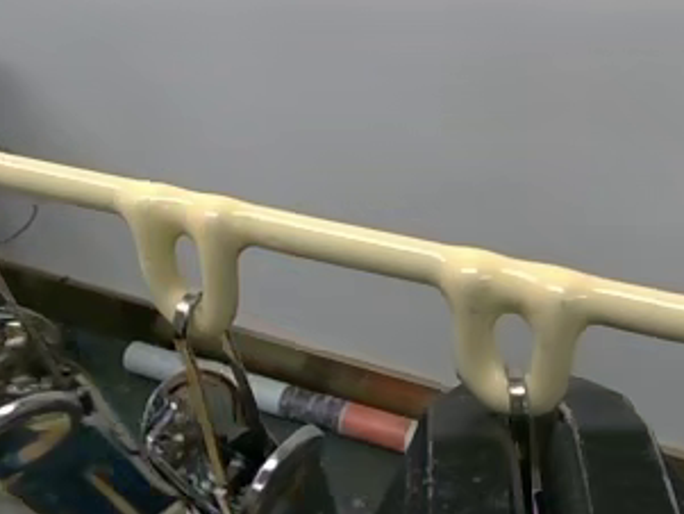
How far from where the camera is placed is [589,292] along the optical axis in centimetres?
8.2

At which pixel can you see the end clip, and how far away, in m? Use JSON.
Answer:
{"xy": [521, 385], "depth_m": 0.086}

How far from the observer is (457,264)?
0.283 feet

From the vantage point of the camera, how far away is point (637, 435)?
78 mm

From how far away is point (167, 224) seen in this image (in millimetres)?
104

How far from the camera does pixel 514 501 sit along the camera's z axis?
7.1cm

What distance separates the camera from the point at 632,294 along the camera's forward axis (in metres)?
0.08
